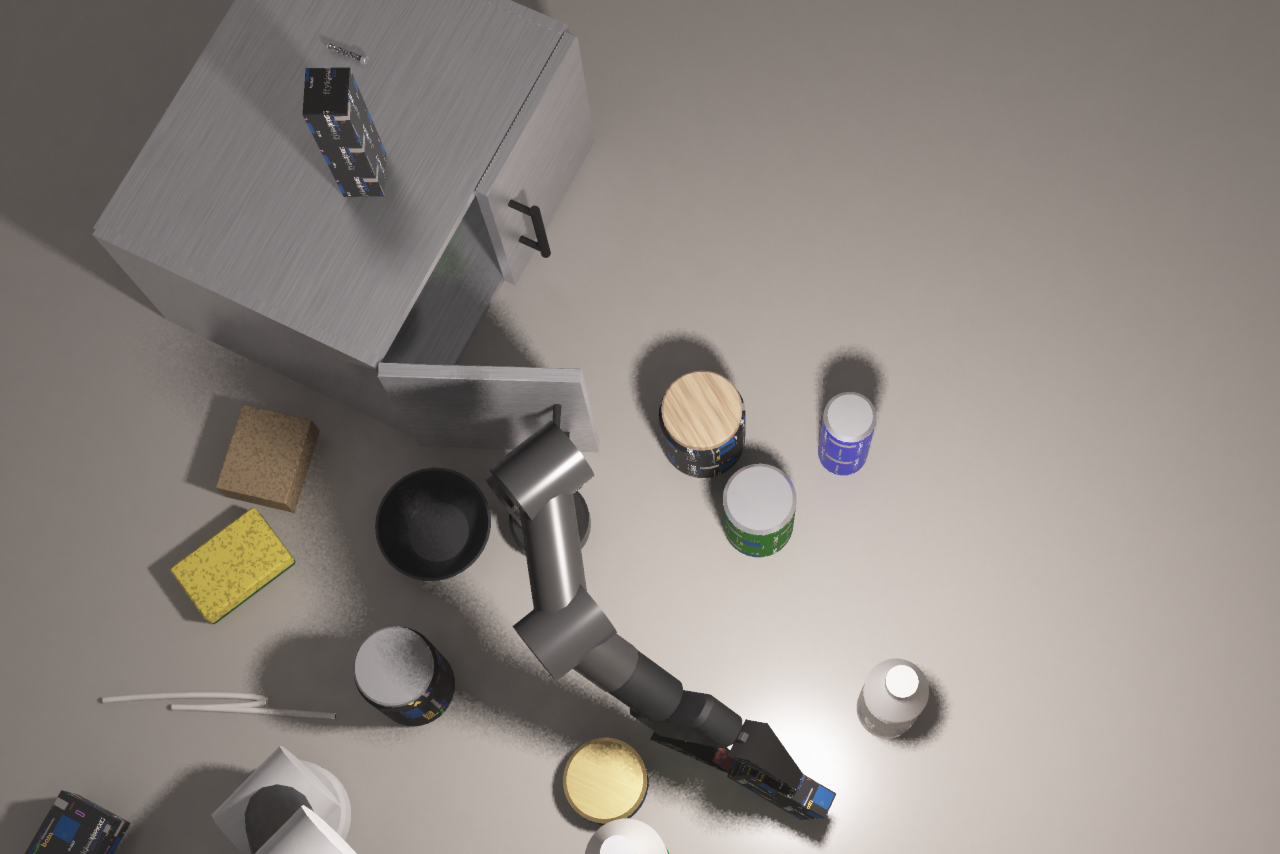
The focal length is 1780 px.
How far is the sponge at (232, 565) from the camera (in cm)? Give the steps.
Actual size ≈ 10.9 cm
Edges: (190, 597), (275, 534)
Size in pixels = √((275 − 190)² + (597 − 534)²) = 106 px
Depth = focal length × actual size / size in pixels = 1780 × 10.9 / 106 = 183.0 cm
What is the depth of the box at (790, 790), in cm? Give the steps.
Actual size ≈ 10.1 cm
Edges: (735, 759), (827, 811)
Size in pixels = √((827 − 735)² + (811 − 759)²) = 106 px
Depth = focal length × actual size / size in pixels = 1780 × 10.1 / 106 = 169.6 cm
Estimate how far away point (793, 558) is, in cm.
188.0
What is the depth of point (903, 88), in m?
2.03
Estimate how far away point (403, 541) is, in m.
1.90
